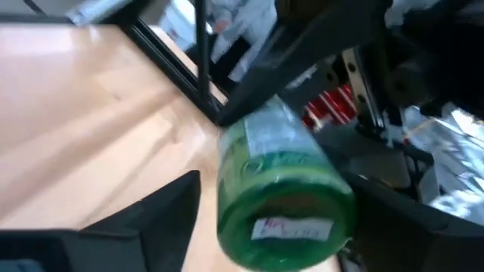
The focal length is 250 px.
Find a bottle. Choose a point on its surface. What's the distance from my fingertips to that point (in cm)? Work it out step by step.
Where the fingertips would meet: at (267, 178), depth ~ 10.9 cm
Bottle: at (286, 200), depth ~ 7.6 cm
Ahead = object depth - fingertip depth = 7.6 - 10.9 = -3.3 cm
Right of the fingertips ~ 0.3 cm
Down from the fingertips ~ 0.1 cm
Total distance = sqrt(ahead**2 + right**2 + down**2) = sqrt((-3.3)**2 + 0.3**2 + 0.1**2) = 3.3 cm
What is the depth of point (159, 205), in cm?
7.0
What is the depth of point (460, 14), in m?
0.120
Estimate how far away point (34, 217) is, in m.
0.194
